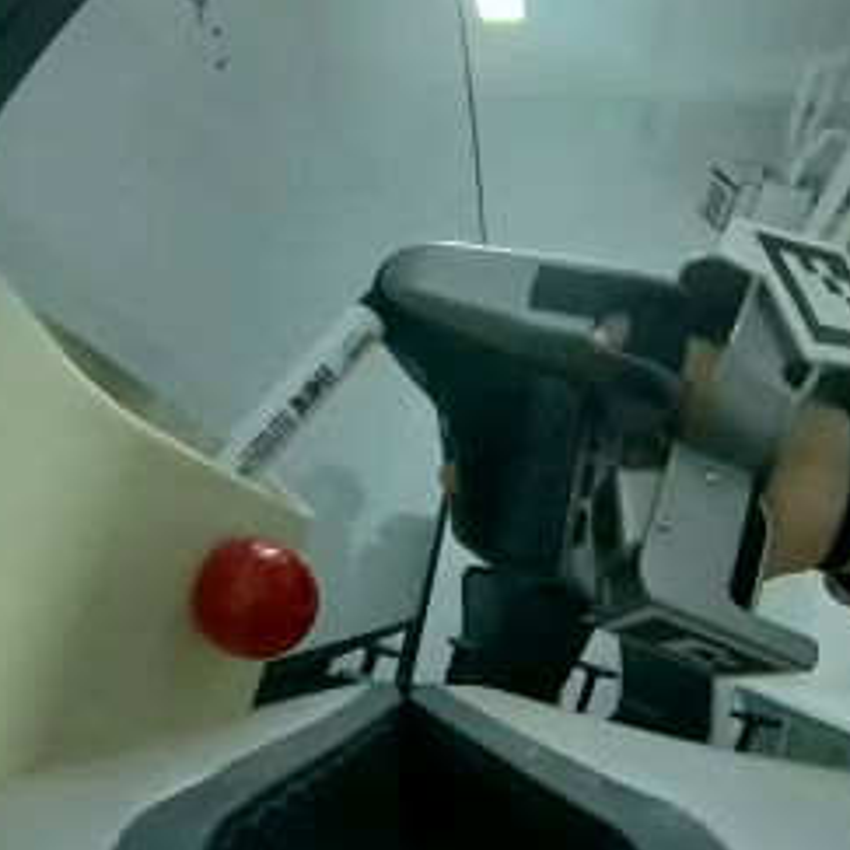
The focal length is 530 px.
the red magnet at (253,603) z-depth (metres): 0.122
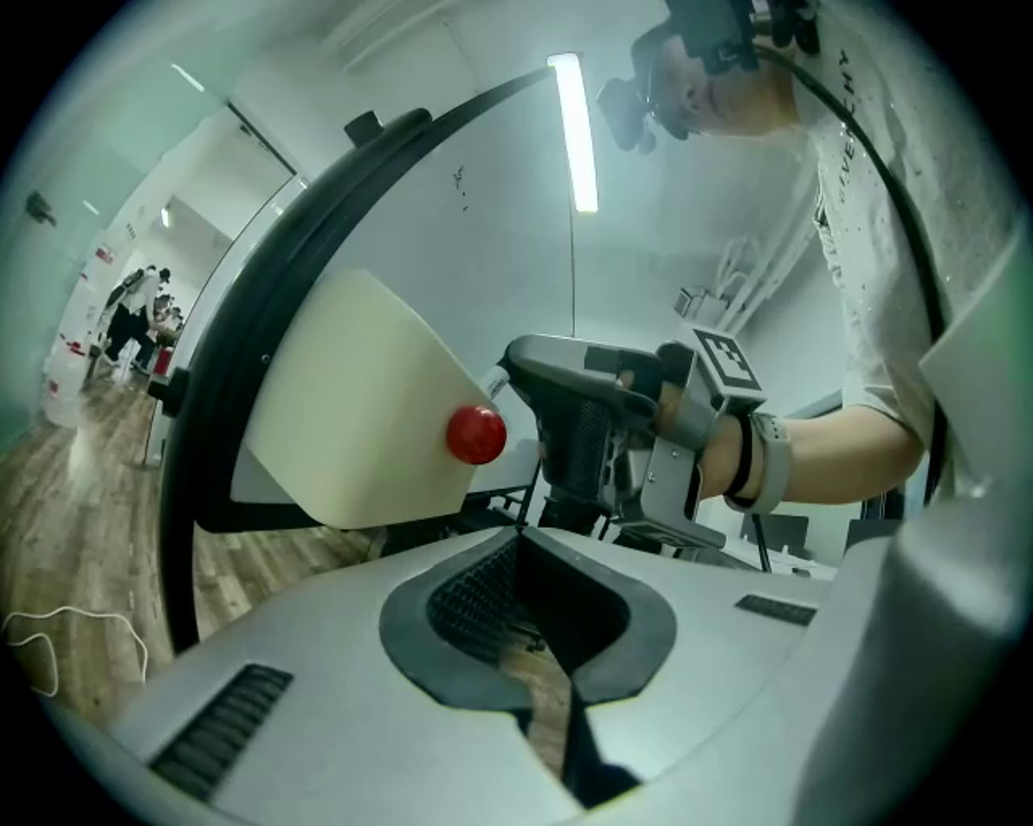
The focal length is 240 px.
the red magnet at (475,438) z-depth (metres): 0.118
